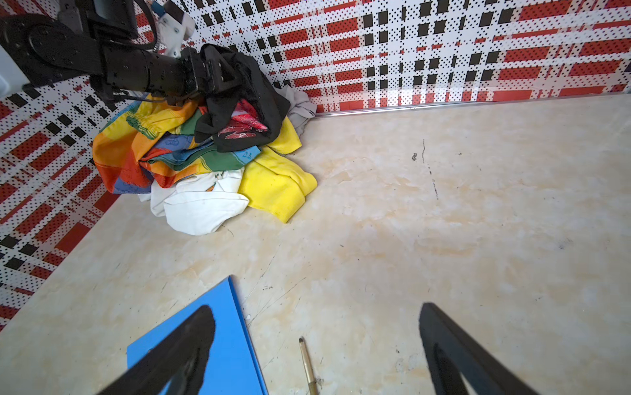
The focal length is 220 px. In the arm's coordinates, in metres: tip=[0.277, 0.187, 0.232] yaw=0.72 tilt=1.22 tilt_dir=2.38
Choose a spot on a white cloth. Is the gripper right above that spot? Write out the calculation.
White cloth: at (196, 210)
Going straight down, the gripper lands at: (361, 376)
Error right in the picture ~ -0.276 m
Error up in the picture ~ 0.238 m
Picture right, in the arm's axes = (cos(yaw), sin(yaw)) = (cos(0.72), sin(0.72)) = (0.752, 0.659)
Picture up, in the arm's axes = (-sin(yaw), cos(yaw)) = (-0.659, 0.752)
Move = error right * picture right + error up * picture up = -0.276 * (0.752, 0.659) + 0.238 * (-0.659, 0.752) = (-0.364, -0.003) m
Goal = tip + move = (0.277, 0.187) + (-0.364, -0.003) = (-0.087, 0.184) m
Distance to move = sqrt((-0.364)**2 + (-0.003)**2) = 0.364 m
Lined up (within 0.02 m)? 0.364 >= 0.02, so no
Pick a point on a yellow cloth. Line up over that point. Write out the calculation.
Yellow cloth: at (277, 184)
Going straight down, the gripper lands at: (361, 376)
Error right in the picture ~ -0.116 m
Error up in the picture ~ 0.268 m
Picture right, in the arm's axes = (cos(yaw), sin(yaw)) = (cos(0.72), sin(0.72)) = (0.752, 0.659)
Picture up, in the arm's axes = (-sin(yaw), cos(yaw)) = (-0.659, 0.752)
Move = error right * picture right + error up * picture up = -0.116 * (0.752, 0.659) + 0.268 * (-0.659, 0.752) = (-0.264, 0.125) m
Goal = tip + move = (0.277, 0.187) + (-0.264, 0.125) = (0.013, 0.312) m
Distance to move = sqrt((-0.264)**2 + 0.125**2) = 0.292 m
Lined up already (within 0.02 m)? 0.292 >= 0.02, so no
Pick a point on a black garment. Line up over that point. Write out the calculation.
Black garment: at (255, 89)
Going straight down, the gripper lands at: (361, 376)
Error right in the picture ~ -0.132 m
Error up in the picture ~ 0.398 m
Picture right, in the arm's axes = (cos(yaw), sin(yaw)) = (cos(0.72), sin(0.72)) = (0.752, 0.659)
Picture up, in the arm's axes = (-sin(yaw), cos(yaw)) = (-0.659, 0.752)
Move = error right * picture right + error up * picture up = -0.132 * (0.752, 0.659) + 0.398 * (-0.659, 0.752) = (-0.362, 0.212) m
Goal = tip + move = (0.277, 0.187) + (-0.362, 0.212) = (-0.085, 0.399) m
Distance to move = sqrt((-0.362)**2 + 0.212**2) = 0.420 m
Lined up already (within 0.02 m)? 0.420 >= 0.02, so no
